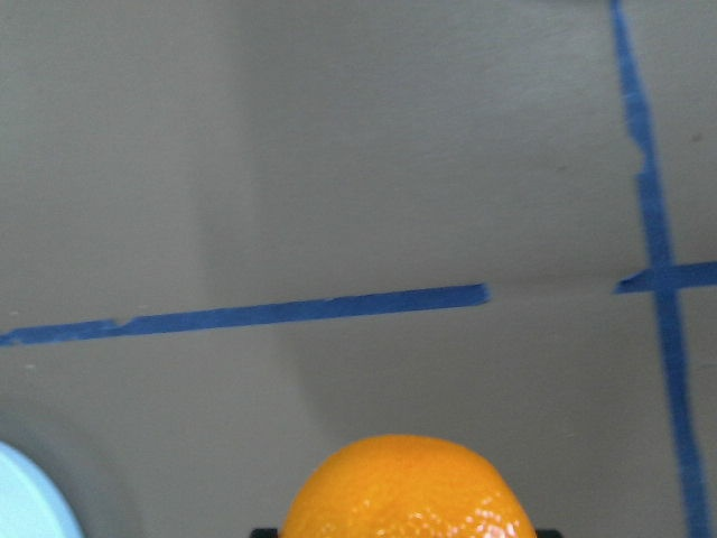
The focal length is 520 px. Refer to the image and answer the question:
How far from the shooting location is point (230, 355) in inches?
10.35

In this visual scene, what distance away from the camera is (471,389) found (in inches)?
9.25

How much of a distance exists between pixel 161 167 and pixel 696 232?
0.837 ft

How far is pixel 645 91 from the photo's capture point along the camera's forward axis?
0.222m

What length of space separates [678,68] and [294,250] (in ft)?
0.616

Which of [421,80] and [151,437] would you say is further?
[151,437]

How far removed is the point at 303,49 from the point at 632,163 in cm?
16.3

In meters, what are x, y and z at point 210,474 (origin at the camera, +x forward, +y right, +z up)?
(0.264, -0.076, -0.106)

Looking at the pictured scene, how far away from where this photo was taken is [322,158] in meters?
0.254

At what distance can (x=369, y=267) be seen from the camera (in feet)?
0.811

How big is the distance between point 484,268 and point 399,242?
41mm

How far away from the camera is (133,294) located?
0.277 metres

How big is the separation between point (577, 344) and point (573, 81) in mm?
116

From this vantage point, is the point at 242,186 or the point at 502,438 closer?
the point at 502,438

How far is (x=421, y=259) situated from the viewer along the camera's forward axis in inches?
9.51

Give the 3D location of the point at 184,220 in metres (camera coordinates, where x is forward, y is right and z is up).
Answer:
(0.271, -0.092, 0.025)

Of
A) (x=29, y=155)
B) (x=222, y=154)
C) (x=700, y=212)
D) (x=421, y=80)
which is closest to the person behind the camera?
(x=700, y=212)

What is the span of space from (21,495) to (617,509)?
0.304 meters

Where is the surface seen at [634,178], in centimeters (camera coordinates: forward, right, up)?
(22.2, 11.8, 3.8)

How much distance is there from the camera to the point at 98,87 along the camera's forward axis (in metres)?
0.285

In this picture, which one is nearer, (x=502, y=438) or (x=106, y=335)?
(x=502, y=438)

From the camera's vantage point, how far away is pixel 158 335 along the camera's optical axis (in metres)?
0.273

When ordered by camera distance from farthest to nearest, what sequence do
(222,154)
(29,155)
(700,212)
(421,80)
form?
(29,155), (222,154), (421,80), (700,212)
